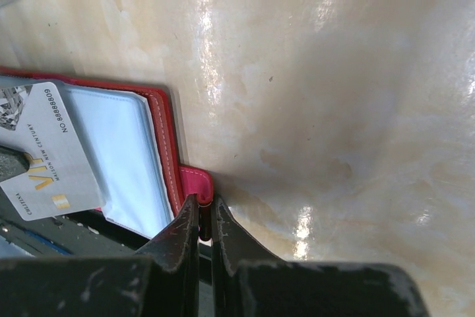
Would denying that the red wallet is to the left of the white credit card at (16, 117) be a mistake?
=> No.
If the white credit card at (16, 117) were nudged slightly to the left from the camera's view, would the white credit card at (16, 117) and the red wallet end up closer together or further apart?
=> Further apart.
